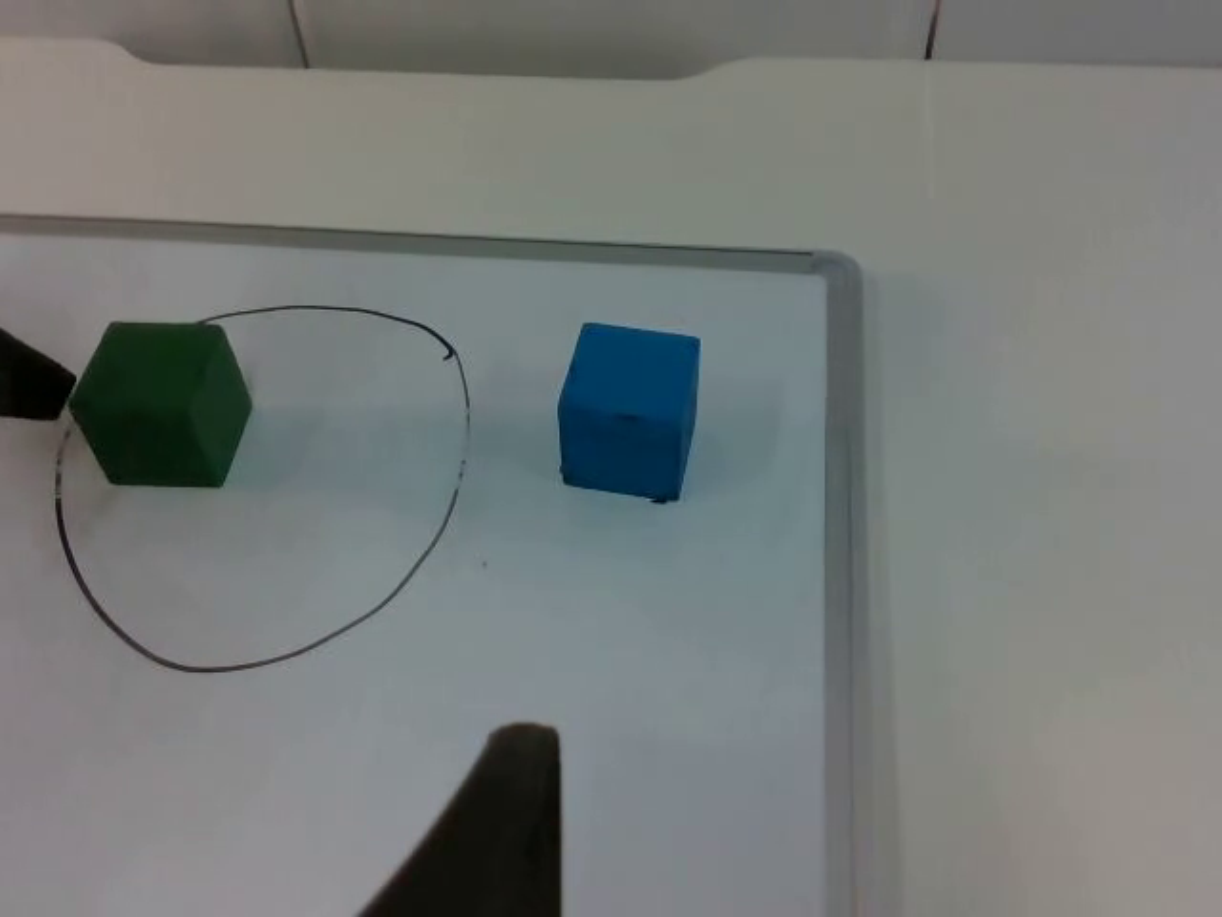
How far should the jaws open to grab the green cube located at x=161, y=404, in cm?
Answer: ~7.6 centimeters
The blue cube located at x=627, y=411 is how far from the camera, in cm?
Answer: ~44.5 centimeters
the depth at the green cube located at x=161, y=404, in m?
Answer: ~0.454 meters
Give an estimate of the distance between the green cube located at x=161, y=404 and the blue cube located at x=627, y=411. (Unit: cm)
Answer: ~18.1 centimeters
